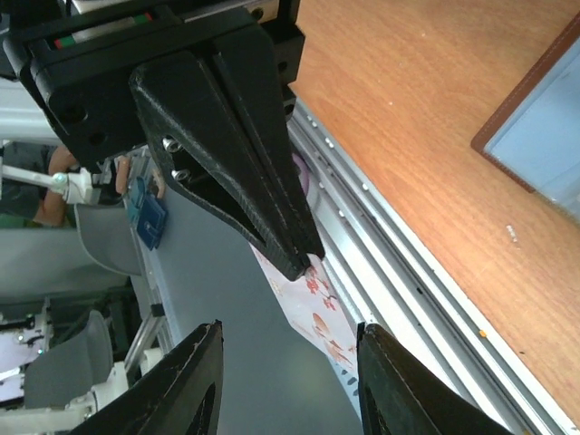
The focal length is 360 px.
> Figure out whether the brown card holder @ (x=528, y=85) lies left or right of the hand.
right
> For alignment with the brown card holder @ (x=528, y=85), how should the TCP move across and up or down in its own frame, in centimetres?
16.0 right and 4.7 up
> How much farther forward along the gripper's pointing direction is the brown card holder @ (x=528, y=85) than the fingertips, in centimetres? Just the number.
18.1
